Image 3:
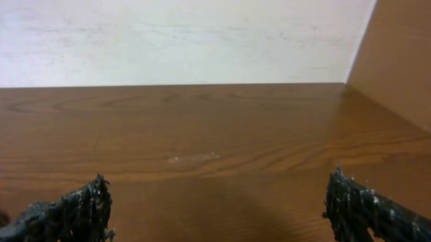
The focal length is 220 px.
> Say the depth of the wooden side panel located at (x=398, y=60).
approximately 0.537m
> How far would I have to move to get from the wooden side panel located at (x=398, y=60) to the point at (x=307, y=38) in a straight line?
approximately 0.222m
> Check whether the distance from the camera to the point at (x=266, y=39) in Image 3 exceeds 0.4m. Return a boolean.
true
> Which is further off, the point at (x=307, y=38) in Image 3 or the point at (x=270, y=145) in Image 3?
the point at (x=307, y=38) in Image 3
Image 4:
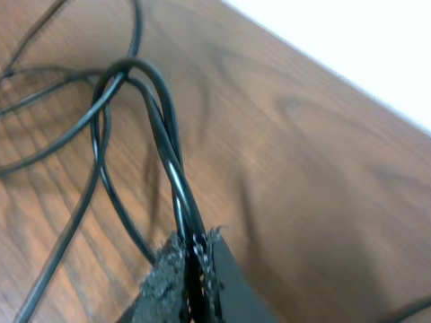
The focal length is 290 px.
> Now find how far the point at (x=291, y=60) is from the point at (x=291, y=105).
approximately 0.074m
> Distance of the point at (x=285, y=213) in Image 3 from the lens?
approximately 0.276m
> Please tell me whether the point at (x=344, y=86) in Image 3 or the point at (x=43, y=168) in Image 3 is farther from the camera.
the point at (x=344, y=86) in Image 3
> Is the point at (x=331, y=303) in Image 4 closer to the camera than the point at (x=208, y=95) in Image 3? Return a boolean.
true
